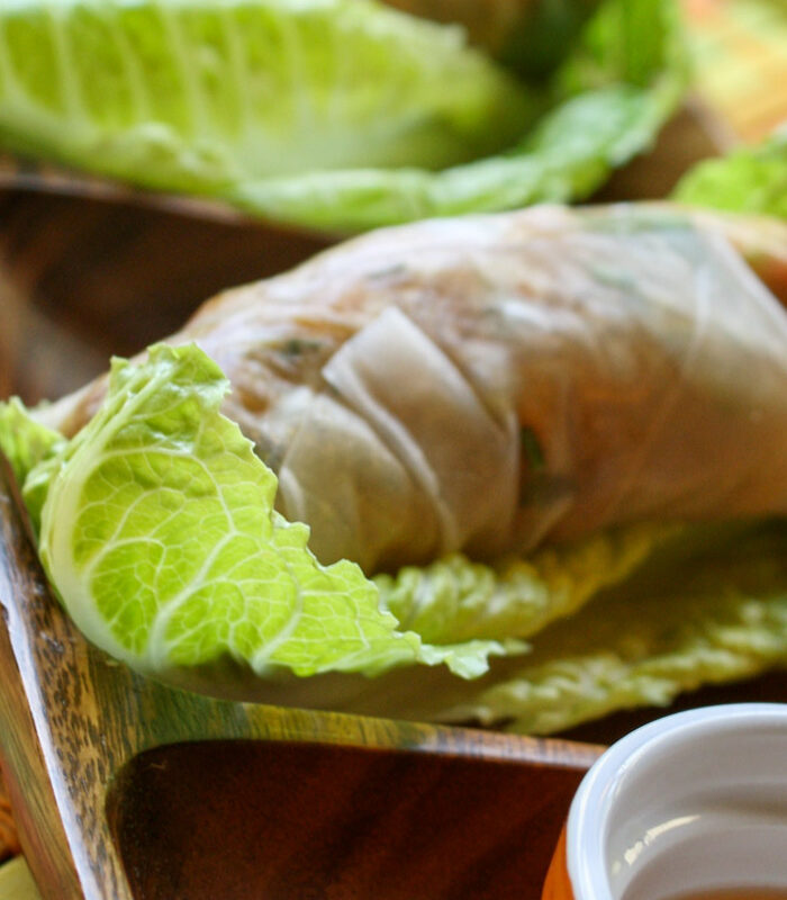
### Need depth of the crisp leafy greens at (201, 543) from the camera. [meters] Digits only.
0.271

